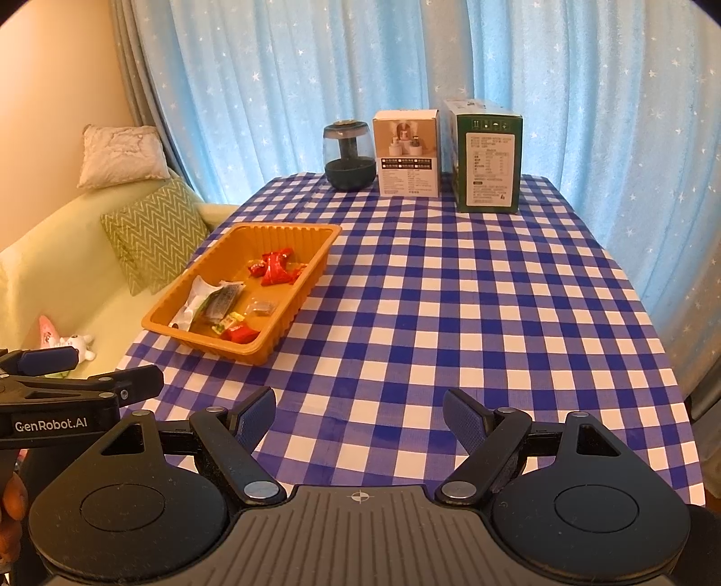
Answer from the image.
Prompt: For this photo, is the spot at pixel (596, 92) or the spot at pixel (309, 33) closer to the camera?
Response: the spot at pixel (596, 92)

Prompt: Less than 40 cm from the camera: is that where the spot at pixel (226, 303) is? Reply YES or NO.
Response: NO

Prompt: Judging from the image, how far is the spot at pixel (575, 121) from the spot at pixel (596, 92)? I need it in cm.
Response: about 11.3 cm

